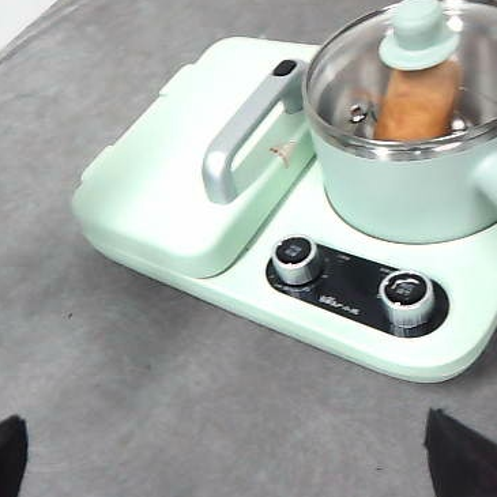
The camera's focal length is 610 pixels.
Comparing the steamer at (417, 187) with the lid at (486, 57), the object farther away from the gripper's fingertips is the lid.
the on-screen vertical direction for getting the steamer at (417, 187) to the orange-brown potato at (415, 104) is up
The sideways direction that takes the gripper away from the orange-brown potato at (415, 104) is left.
